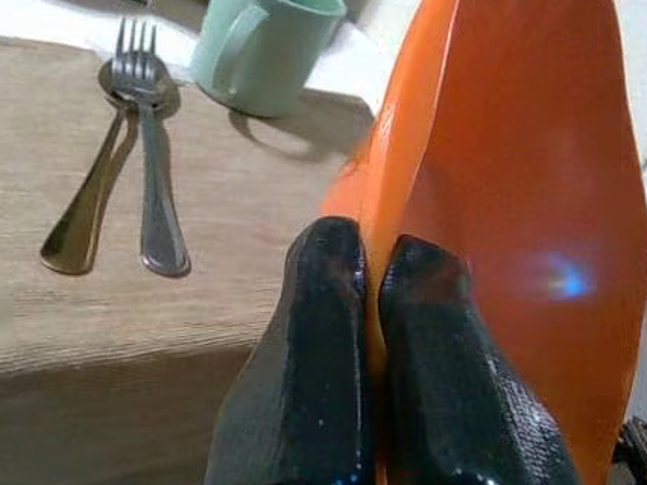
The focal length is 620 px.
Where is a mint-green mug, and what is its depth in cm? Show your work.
Position in the image: (261, 49)
Edge pixels: (207, 8), (314, 62)
Size in the image = √((314 − 207)² + (62 − 8)²) = 120 px
Actual size ≈ 7.4 cm
Distance = focal length × actual size / size in the image = 620 × 7.4 / 120 = 38.2 cm
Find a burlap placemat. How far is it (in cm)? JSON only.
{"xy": [18, 242], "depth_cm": 24.3}
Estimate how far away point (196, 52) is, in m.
0.402
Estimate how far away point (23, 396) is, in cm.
21.3
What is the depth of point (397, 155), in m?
0.094
